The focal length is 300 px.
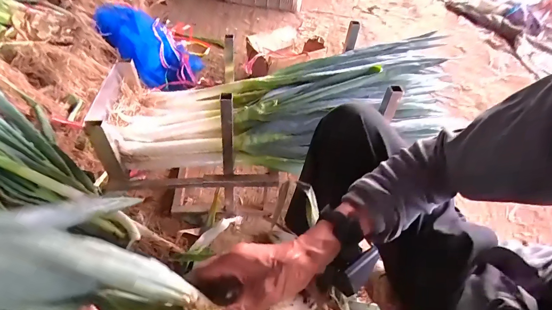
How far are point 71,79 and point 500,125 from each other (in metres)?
1.214

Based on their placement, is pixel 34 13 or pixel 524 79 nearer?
pixel 34 13

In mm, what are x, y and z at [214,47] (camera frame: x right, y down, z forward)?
(-298, -524, 1471)

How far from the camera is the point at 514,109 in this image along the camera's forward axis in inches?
12.57

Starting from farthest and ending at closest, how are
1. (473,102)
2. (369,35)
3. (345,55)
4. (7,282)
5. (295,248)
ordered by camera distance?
(369,35)
(473,102)
(345,55)
(295,248)
(7,282)

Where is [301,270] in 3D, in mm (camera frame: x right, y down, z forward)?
(28, 127, 331)

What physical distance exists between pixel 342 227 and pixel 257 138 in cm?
40.7

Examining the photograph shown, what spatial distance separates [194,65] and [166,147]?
762 millimetres

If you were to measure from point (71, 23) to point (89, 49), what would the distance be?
0.409 ft

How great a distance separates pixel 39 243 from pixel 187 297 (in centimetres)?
13.5

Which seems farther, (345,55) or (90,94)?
(90,94)

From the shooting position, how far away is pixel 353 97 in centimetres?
74.3

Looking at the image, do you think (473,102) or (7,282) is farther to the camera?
(473,102)

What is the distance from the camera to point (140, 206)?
2.878 ft

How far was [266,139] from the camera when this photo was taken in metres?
0.745

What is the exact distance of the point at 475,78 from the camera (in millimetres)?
1434

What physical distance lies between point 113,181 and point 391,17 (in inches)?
72.40

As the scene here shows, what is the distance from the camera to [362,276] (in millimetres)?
374

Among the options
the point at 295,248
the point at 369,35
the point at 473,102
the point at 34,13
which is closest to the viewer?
the point at 295,248

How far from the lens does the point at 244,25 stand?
5.275ft

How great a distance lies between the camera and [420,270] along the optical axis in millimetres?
518

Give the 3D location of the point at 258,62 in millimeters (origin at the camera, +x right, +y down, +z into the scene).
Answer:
(-67, -358, 1167)

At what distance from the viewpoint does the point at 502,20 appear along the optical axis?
183.8cm
